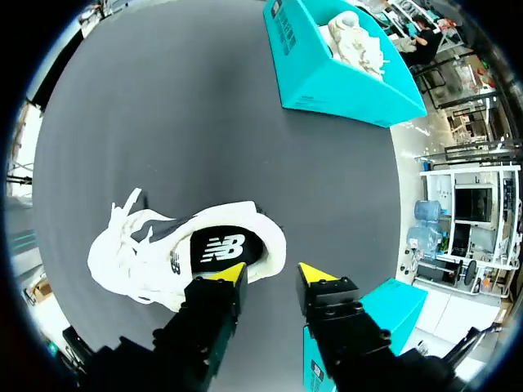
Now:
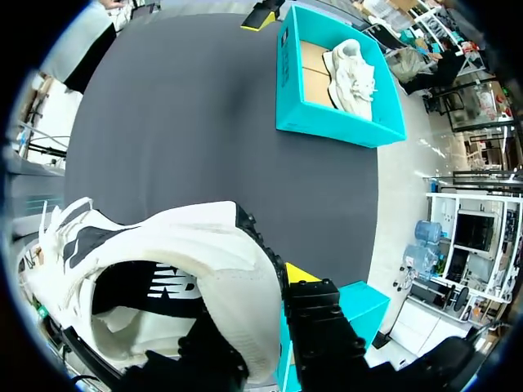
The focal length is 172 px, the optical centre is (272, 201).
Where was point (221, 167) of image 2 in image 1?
[213, 164]
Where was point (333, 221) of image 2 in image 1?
[362, 217]
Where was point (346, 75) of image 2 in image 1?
[352, 46]
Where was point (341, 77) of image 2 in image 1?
[347, 48]
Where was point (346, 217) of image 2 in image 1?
[373, 210]
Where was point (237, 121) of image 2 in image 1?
[228, 100]
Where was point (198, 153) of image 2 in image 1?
[178, 149]
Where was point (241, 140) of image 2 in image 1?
[237, 124]
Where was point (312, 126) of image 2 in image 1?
[329, 100]
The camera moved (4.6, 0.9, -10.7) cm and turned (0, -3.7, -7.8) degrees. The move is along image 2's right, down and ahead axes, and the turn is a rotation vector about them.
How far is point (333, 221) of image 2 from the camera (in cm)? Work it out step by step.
In image 1: (362, 217)
Lens distortion: too large to triangulate
Depth by eye ≈ 41.8 cm
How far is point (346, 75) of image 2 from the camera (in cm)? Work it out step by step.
In image 1: (352, 46)
Lens distortion: too large to triangulate
Depth by eye ≈ 32.6 cm
